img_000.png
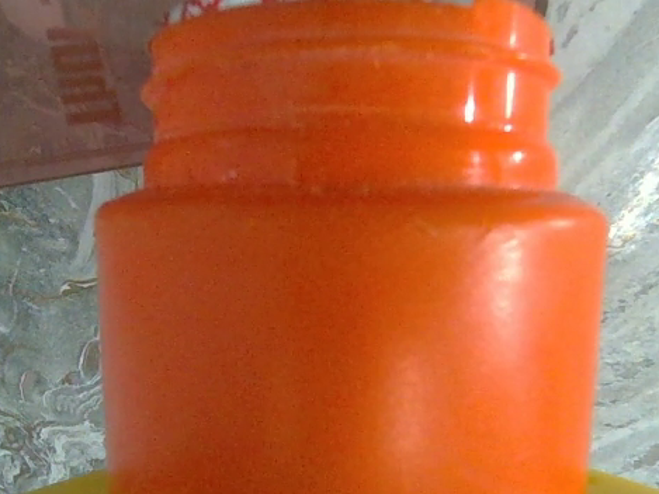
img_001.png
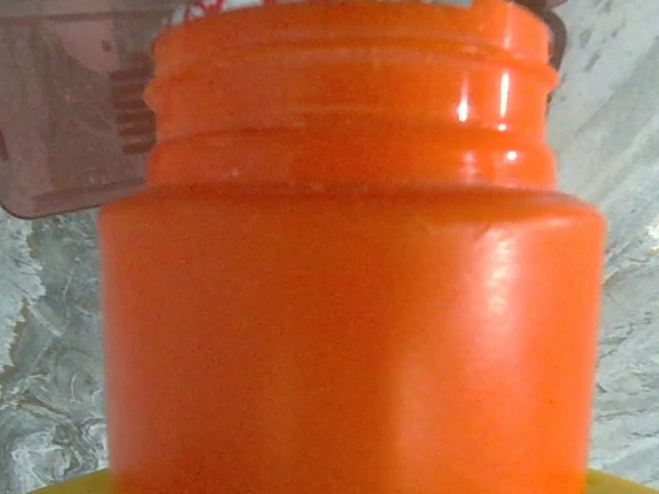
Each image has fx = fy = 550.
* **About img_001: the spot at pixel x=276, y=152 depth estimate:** 5 centimetres
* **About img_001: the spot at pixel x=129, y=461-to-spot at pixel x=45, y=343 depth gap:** 11 centimetres
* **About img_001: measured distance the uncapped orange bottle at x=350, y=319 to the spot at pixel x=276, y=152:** 2 centimetres
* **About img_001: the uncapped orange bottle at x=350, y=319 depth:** 5 centimetres
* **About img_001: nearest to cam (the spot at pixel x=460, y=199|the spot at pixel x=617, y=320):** the spot at pixel x=460, y=199
